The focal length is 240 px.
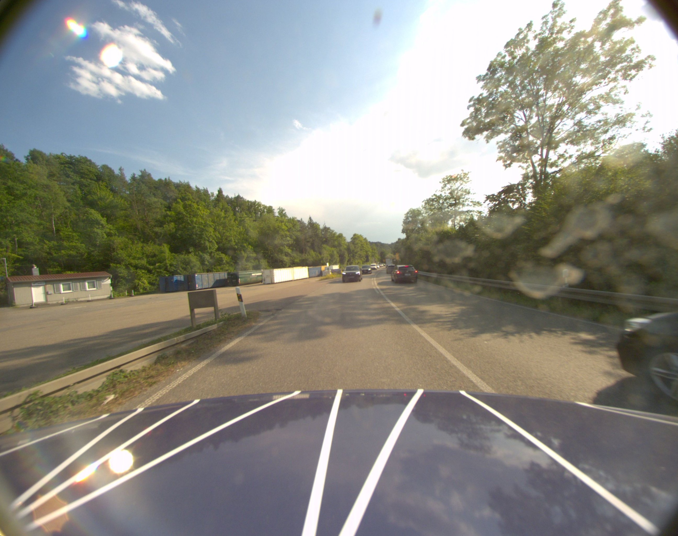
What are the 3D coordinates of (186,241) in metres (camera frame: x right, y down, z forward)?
(-32.82, -6.19, 50.78)

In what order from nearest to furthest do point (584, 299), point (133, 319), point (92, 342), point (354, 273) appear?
point (584, 299)
point (92, 342)
point (133, 319)
point (354, 273)

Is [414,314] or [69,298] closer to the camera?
[414,314]

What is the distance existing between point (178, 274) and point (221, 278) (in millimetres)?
7792

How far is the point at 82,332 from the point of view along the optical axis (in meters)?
11.1

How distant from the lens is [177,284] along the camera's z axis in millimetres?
38008

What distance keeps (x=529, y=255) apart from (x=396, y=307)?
6738 millimetres

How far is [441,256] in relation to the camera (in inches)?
814

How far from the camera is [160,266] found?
1650 inches

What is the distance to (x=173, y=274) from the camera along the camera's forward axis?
42518 millimetres

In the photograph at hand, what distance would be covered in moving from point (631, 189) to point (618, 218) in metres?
1.00

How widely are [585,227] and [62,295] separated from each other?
50014mm

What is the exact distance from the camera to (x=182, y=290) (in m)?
39.8

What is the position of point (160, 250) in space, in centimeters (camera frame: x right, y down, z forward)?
(-3385, -375, 4473)

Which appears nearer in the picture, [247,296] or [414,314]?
[414,314]

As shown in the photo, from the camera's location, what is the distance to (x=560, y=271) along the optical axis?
28.2ft

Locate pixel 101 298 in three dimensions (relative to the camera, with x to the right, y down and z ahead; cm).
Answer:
(-3404, 389, 3386)

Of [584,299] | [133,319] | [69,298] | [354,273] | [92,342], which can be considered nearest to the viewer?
[584,299]

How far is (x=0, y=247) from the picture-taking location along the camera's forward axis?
1374 inches

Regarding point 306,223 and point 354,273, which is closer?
point 354,273

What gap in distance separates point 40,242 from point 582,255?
5782cm

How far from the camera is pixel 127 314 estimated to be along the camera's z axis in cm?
1552

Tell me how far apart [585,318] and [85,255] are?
5871 centimetres
